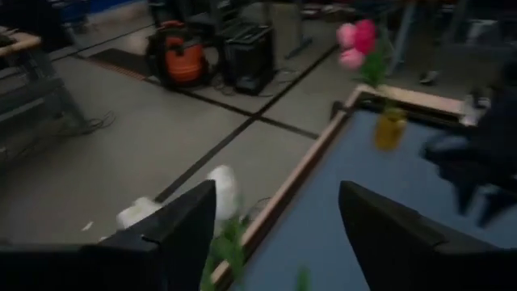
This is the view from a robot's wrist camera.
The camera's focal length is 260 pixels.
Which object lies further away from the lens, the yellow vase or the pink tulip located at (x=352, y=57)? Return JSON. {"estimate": "yellow vase"}
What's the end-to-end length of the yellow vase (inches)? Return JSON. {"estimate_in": 4.5}
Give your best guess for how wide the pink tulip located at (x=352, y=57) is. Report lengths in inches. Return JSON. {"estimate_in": 1.8}
